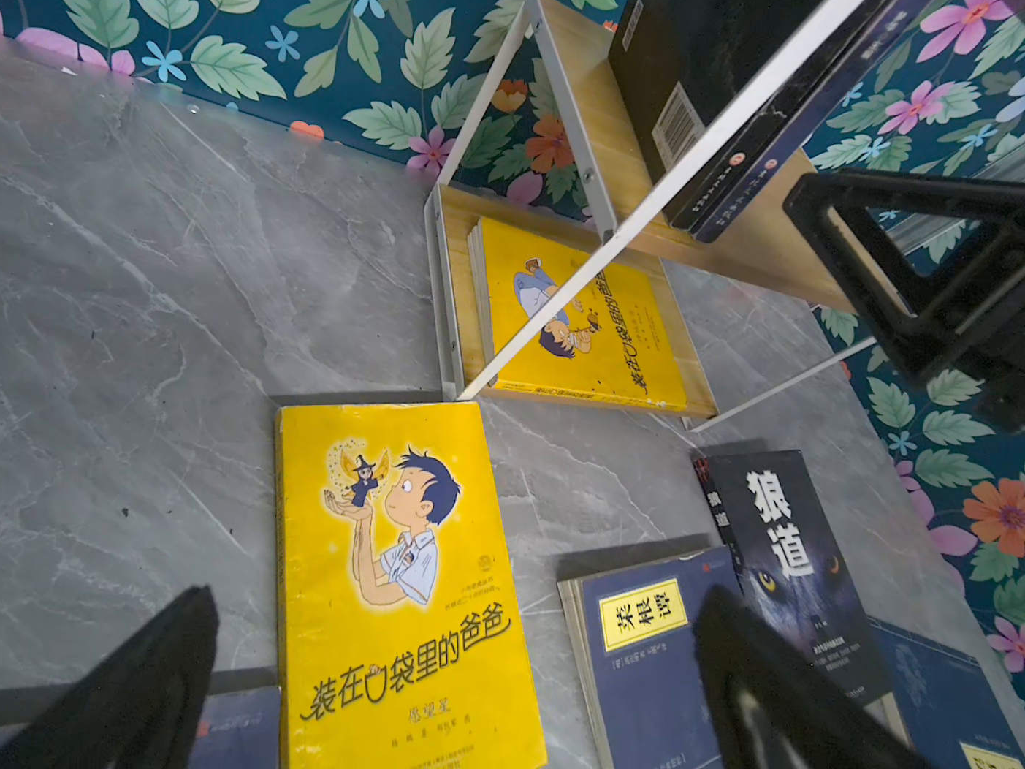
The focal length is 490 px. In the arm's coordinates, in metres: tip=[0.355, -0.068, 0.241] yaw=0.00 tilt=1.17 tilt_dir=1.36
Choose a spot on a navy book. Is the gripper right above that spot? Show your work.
Navy book: pixel (630, 609)
Spot straight below the gripper: (264, 697)
Error right in the image ≈ 0.246 m
Error up in the image ≈ 0.053 m
Image right, in the arm's axes = (cos(yaw), sin(yaw)) = (cos(0.00), sin(0.00)) = (1.000, 0.000)
Image up, in the arm's axes = (-sin(yaw), cos(yaw)) = (0.000, 1.000)
Move = error right × image right + error up × image up = 0.246 × (1.000, 0.000) + 0.053 × (0.000, 1.000) = (0.246, 0.053) m
New position = tip + move = (0.355, -0.068) + (0.246, 0.053) = (0.601, -0.015) m
Length of the move = √(0.246² + 0.053²) = 0.252 m
Lined up (within 0.02 m)? 0.252 ≥ 0.02, so no
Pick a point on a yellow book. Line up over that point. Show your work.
Yellow book: pixel (402, 639)
Spot straight below the gripper: (264, 697)
Error right in the image ≈ 0.072 m
Error up in the image ≈ 0.028 m
Image right, in the arm's axes = (cos(yaw), sin(yaw)) = (cos(0.00), sin(0.00)) = (1.000, 0.000)
Image up, in the arm's axes = (-sin(yaw), cos(yaw)) = (0.000, 1.000)
Move = error right × image right + error up × image up = 0.072 × (1.000, 0.000) + 0.028 × (0.000, 1.000) = (0.072, 0.028) m
New position = tip + move = (0.355, -0.068) + (0.072, 0.028) = (0.427, -0.040) m
Length of the move = √(0.072² + 0.028²) = 0.077 m
Lined up already (within 0.02 m)? 0.077 ≥ 0.02, so no
